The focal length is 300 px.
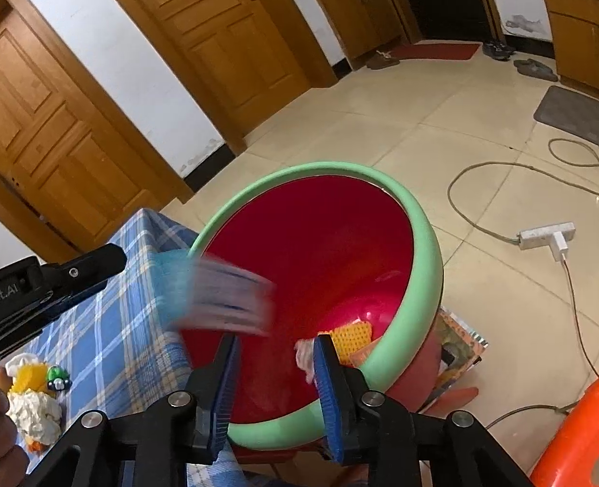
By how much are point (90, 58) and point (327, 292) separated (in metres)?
1.694

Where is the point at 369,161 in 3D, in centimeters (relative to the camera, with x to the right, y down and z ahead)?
(29.0, -33.8, 117.4)

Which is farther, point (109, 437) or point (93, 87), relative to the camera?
point (93, 87)

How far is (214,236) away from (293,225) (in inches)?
3.35

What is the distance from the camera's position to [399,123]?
1.269m

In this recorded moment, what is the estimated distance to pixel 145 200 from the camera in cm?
179.1

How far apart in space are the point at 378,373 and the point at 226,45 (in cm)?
212.7

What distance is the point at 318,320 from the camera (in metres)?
0.410

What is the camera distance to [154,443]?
0.052 metres

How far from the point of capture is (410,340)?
0.432ft

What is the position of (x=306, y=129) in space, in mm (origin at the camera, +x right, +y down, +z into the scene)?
(49, -654, 1627)

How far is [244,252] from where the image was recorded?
0.324m

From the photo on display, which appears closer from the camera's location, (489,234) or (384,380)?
(384,380)

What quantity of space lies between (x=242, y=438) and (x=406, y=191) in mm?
186

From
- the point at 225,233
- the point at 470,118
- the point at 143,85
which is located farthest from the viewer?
the point at 143,85

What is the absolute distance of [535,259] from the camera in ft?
1.950

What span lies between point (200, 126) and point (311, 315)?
157.3 centimetres

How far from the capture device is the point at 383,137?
1.250 metres

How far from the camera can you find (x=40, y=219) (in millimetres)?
1384

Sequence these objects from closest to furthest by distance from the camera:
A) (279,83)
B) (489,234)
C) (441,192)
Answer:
(489,234), (441,192), (279,83)

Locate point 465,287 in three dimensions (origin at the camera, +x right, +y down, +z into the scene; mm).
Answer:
(416, 102, 654)

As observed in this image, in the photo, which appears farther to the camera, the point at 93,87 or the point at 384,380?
the point at 93,87

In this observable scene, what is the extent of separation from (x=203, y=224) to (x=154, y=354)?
4.384 feet
